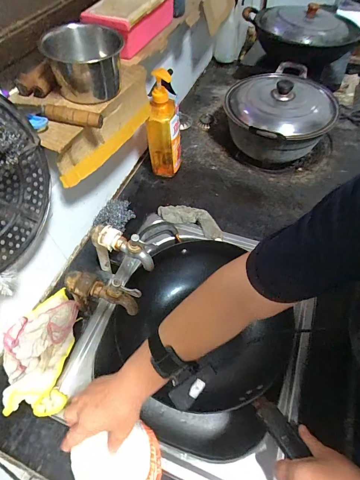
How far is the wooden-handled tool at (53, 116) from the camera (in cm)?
47.4
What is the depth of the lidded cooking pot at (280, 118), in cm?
84.5
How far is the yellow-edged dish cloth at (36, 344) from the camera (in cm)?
54.1
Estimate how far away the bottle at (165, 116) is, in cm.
72.7
